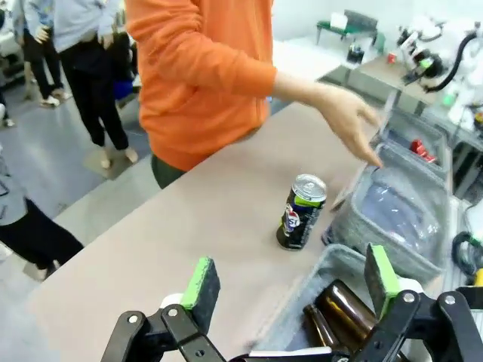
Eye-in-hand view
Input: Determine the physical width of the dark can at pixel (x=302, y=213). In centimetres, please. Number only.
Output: 5.5
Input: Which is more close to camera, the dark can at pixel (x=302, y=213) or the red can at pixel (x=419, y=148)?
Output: dark can
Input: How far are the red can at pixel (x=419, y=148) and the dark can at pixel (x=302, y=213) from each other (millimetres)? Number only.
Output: 552
